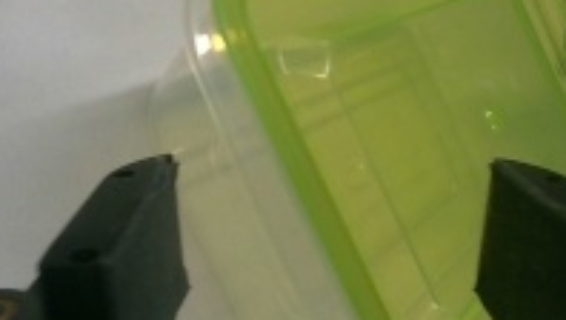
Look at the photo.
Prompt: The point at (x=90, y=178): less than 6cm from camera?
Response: Nope

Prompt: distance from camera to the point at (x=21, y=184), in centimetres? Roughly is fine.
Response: About 12cm

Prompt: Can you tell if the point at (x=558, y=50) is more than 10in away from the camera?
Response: Nope

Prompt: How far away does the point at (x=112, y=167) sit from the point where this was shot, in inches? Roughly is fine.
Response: About 5in

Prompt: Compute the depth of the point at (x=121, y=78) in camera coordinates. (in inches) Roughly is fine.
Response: About 6in

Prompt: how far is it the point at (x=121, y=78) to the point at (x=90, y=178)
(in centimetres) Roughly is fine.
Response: About 3cm

